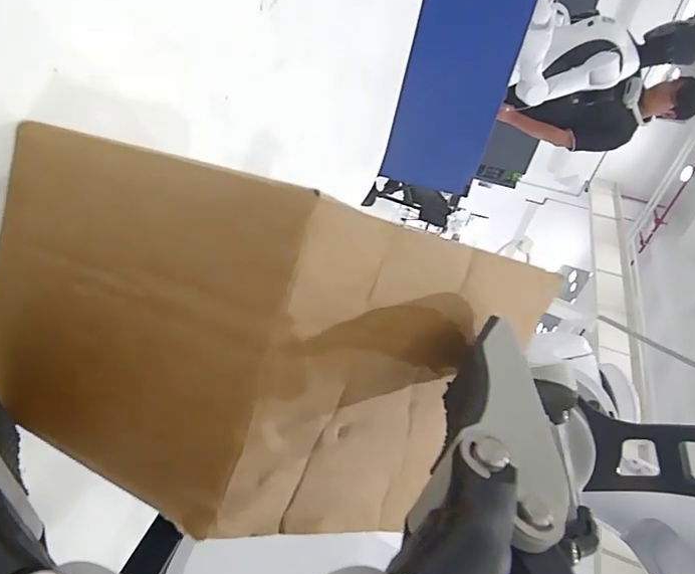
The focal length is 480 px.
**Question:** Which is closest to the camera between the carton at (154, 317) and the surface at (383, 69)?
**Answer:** The carton at (154, 317).

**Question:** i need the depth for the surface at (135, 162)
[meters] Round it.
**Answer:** 0.10 meters.

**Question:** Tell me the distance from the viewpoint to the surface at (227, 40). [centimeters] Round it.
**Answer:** 19 centimeters.

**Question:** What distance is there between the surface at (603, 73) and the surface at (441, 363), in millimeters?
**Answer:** 2412 millimeters.

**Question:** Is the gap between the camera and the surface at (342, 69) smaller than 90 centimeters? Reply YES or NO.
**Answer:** YES.

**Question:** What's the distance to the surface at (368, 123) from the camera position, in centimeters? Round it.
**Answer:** 50 centimeters.

